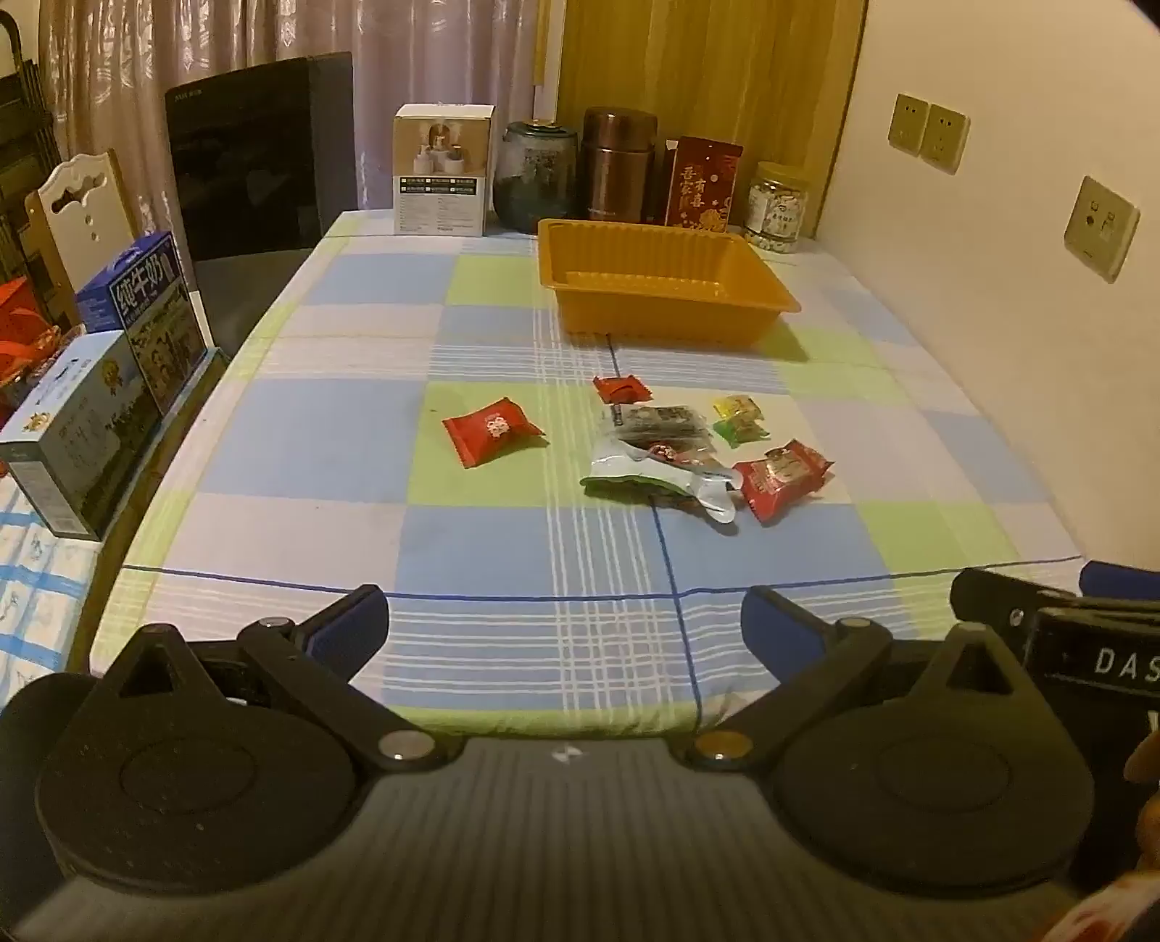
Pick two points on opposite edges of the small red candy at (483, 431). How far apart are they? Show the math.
Real span ≈ 5.9 cm
Endpoints: (454, 445), (524, 413)
Span in the image = sqrt((524 - 454)^2 + (445 - 413)^2) = 77 px
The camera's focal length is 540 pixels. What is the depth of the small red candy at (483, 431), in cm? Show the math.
Distance = focal length * real span / span in the image = 540 * 5.9 / 77 = 41.4 cm
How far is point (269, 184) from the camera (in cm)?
78.6
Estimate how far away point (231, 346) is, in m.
1.000
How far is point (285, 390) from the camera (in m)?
0.439
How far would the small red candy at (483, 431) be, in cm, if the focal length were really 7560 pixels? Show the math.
Distance = focal length * real span / span in the image = 7560 * 5.9 / 77 = 579.3 cm
